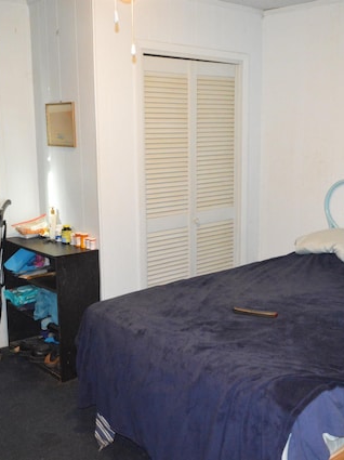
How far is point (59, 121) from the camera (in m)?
3.696
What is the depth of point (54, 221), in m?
3.842
